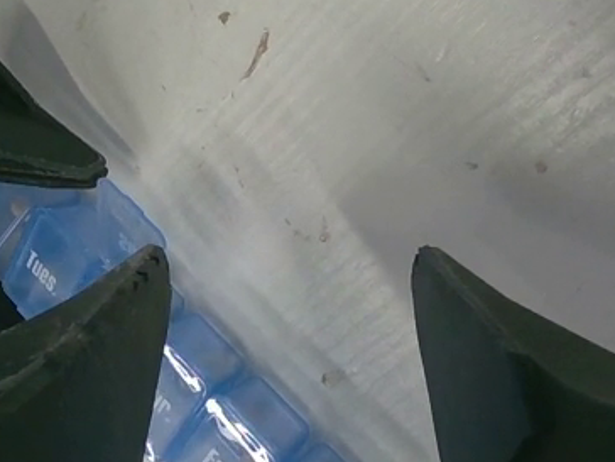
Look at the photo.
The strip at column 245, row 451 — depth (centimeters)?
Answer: 19.0 cm
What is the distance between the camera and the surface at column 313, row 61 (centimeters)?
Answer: 18.3 cm
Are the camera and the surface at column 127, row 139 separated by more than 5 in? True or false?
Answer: true
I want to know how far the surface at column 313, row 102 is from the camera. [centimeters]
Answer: 18.5 cm
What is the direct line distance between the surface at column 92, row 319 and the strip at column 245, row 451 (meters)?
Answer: 0.104 m
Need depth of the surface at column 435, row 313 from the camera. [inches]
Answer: 5.1 in
